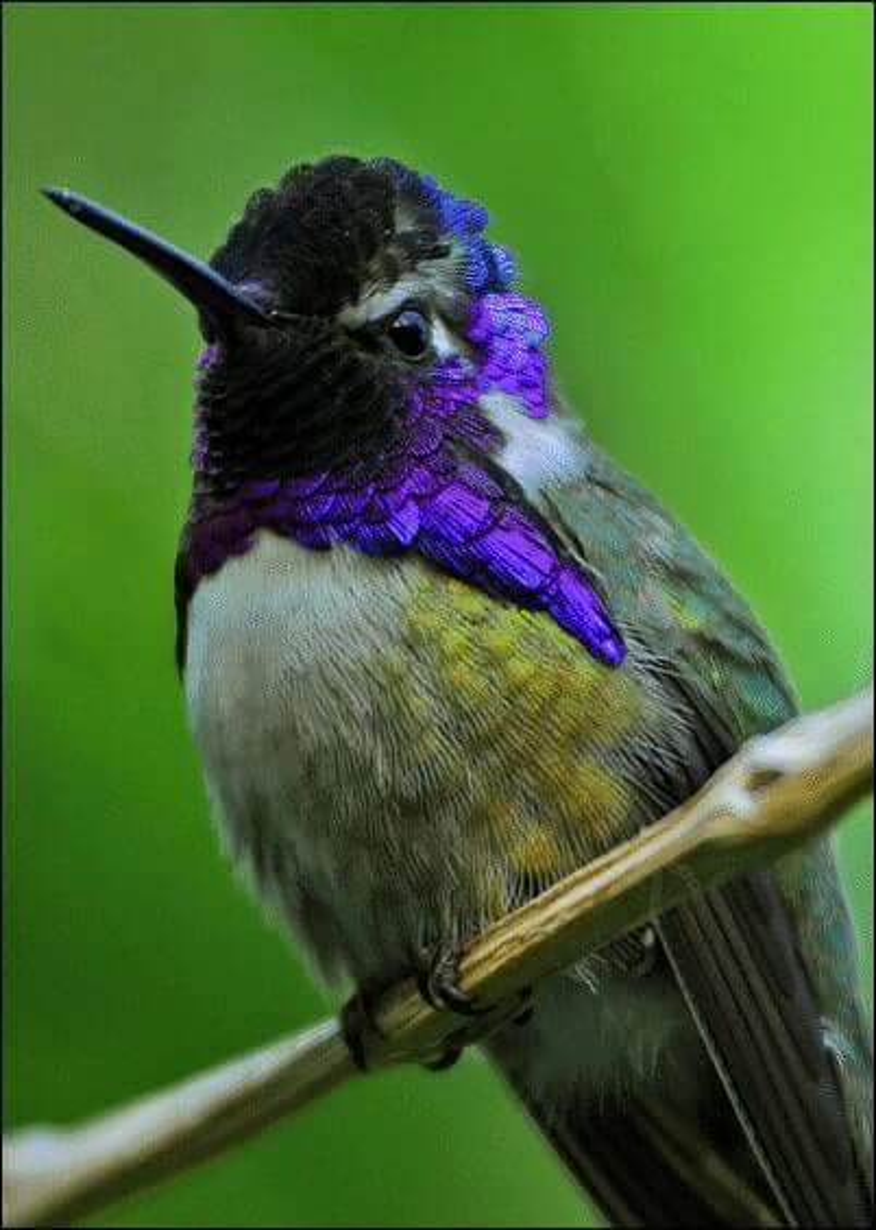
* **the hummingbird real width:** 3.2 cm
